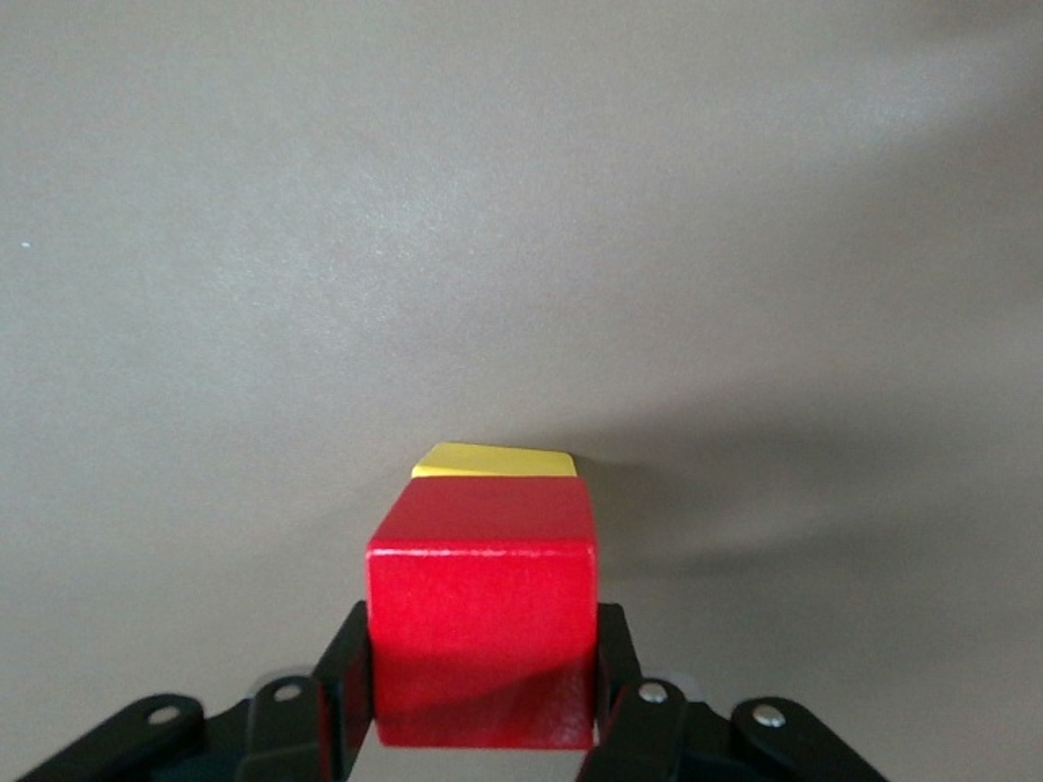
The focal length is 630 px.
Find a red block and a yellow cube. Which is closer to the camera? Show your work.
Red block: at (479, 562), depth ≈ 13.2 cm
Yellow cube: at (450, 456), depth ≈ 21.1 cm
Depths: 13.2 < 21.1
Closer to the camera: red block
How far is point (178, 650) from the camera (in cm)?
24.2
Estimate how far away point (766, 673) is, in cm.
23.9
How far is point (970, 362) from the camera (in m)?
0.226
